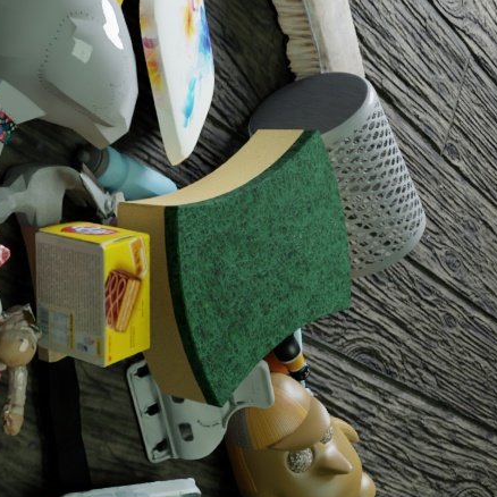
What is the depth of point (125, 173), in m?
0.972
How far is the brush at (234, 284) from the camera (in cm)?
100.8
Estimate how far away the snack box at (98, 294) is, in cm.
89.0
